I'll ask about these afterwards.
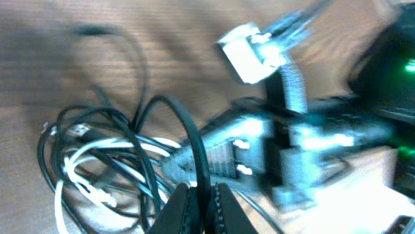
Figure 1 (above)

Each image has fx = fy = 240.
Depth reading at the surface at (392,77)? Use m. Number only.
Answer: 0.152
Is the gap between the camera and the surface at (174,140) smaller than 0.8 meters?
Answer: yes
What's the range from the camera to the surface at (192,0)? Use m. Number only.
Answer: 0.385
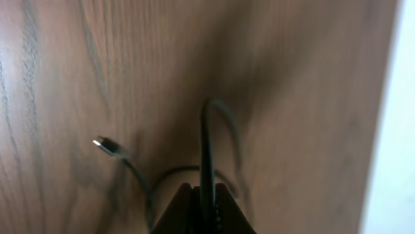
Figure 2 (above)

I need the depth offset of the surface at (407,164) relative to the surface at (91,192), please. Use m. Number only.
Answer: 0.214
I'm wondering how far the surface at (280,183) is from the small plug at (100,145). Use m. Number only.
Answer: 0.300
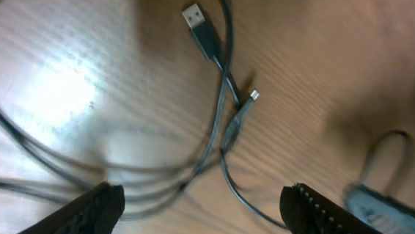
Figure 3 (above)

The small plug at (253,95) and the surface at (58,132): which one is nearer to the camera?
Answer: surface at (58,132)
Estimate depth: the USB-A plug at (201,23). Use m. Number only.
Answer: 0.170
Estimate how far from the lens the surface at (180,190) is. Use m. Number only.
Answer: 0.240
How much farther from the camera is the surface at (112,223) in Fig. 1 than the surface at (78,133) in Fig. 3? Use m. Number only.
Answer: 0.064
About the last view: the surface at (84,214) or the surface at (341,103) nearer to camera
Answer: surface at (84,214)
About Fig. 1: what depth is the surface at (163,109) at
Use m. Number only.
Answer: 0.313
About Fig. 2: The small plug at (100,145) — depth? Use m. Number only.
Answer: 0.259
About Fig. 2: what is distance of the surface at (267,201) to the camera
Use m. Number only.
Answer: 0.410
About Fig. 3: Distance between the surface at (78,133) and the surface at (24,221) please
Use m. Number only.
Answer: 0.104
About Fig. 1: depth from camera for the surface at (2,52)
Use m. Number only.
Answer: 0.236
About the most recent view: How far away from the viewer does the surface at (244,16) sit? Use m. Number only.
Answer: 0.178
